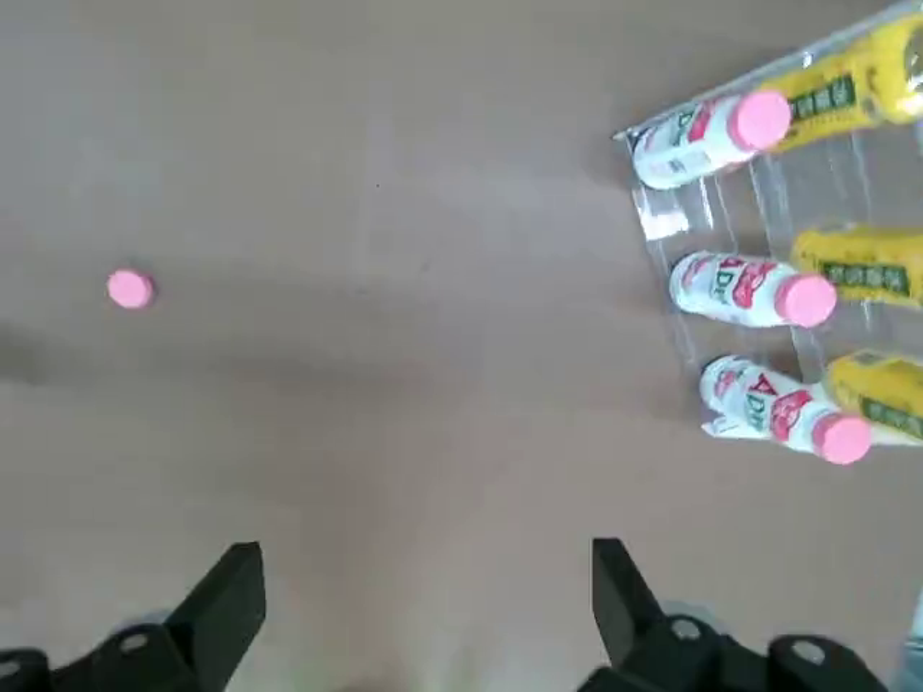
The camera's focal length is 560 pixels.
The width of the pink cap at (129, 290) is 4.7 centimetres.
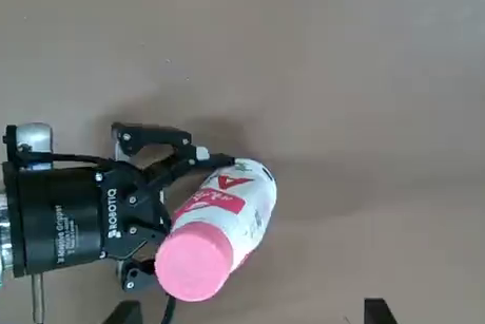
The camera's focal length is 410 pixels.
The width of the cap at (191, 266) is 4.0 centimetres.
